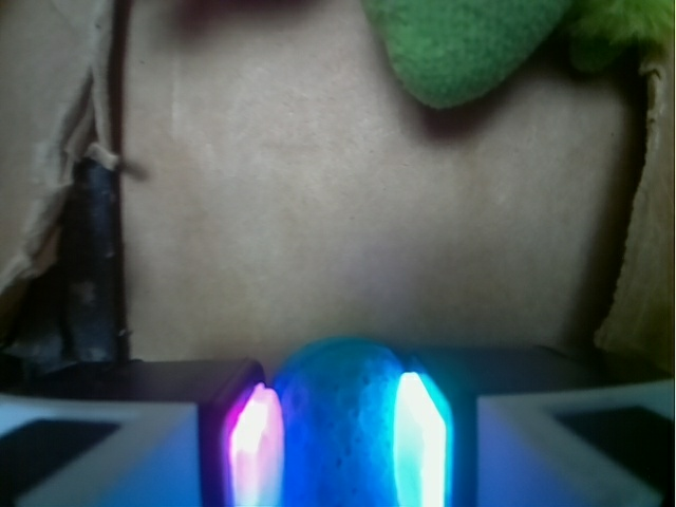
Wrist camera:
The camera is separated from the surface at [642, 327] by 57 mm.
Relative to the camera, the surface at [588, 125] sits at a depth of 63 mm.
The segment joining the surface at [642, 327] and the surface at [391, 320] has a length of 46 mm.
From the viewpoint of this photo, the surface at [36, 81] is 79 mm away.
Measured from the camera, the surface at [391, 320] is 75 mm away.
By my estimate, the surface at [505, 325] is 72 mm from the camera.
